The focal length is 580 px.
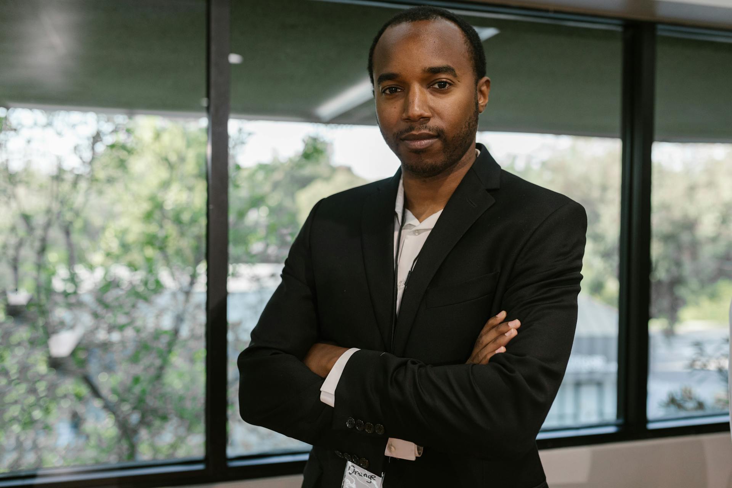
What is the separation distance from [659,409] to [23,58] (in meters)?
3.14

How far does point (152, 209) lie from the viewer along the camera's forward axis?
89.7 inches

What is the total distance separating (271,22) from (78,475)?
1912 mm

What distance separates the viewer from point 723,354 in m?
2.93

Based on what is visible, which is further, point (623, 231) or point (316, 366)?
point (623, 231)

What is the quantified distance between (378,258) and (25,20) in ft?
5.64

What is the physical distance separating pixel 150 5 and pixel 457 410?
196cm

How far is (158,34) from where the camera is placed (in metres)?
2.29

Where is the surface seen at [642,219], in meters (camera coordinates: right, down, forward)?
(1.25, -0.11, 2.63)

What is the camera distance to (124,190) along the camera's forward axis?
2.24m

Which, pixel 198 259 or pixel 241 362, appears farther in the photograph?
pixel 198 259

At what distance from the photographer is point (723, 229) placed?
2889 millimetres

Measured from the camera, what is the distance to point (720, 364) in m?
2.92

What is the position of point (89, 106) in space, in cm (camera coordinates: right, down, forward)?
(-105, -52, 221)

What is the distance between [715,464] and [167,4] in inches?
123

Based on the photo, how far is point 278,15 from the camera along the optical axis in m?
2.38

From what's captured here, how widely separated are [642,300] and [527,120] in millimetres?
971

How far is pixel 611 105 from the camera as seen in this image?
2725 millimetres

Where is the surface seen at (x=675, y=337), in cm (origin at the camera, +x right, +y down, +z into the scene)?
(152, 46, 286)

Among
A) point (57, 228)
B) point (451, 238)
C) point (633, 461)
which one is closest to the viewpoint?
point (451, 238)

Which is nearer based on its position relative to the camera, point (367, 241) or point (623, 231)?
point (367, 241)

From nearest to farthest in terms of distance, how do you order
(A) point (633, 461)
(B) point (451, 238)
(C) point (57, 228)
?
(B) point (451, 238) → (C) point (57, 228) → (A) point (633, 461)

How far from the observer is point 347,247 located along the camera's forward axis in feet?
4.93
